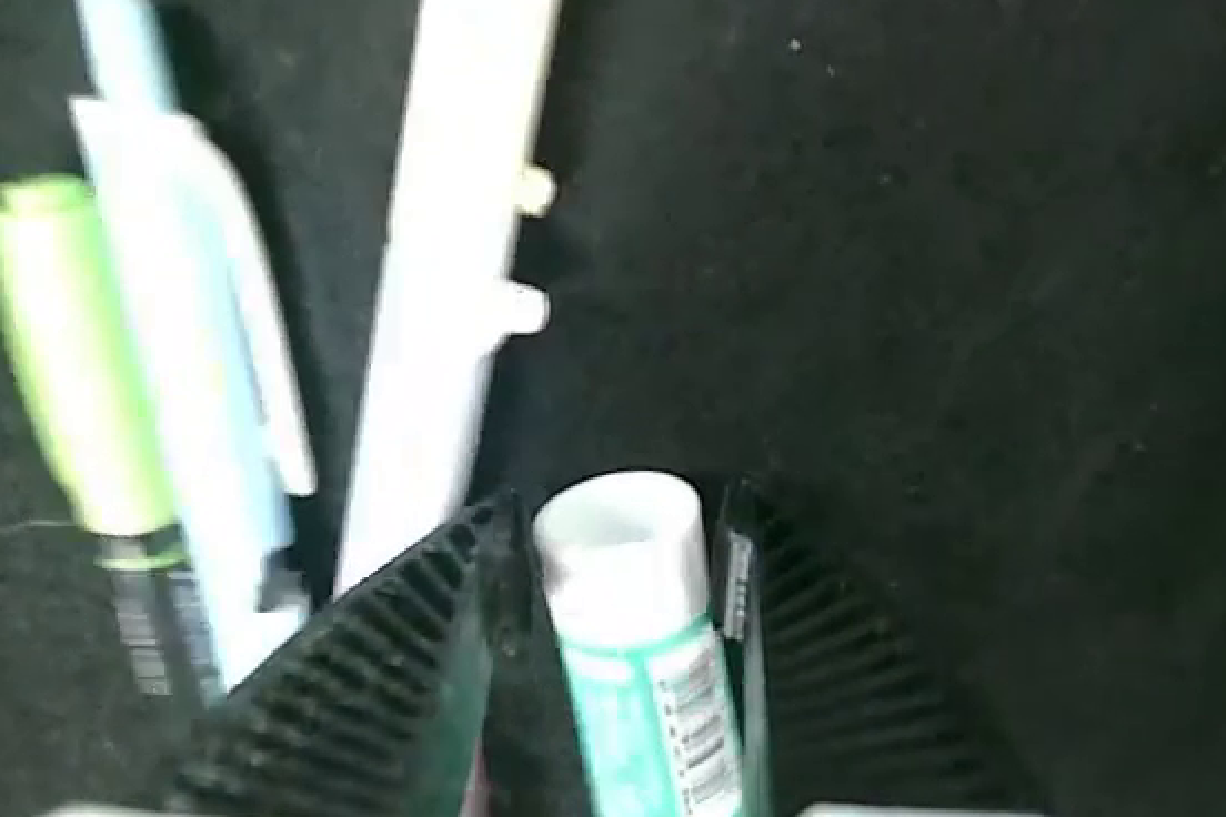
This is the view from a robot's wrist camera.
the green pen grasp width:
1.3 cm
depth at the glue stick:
11.5 cm
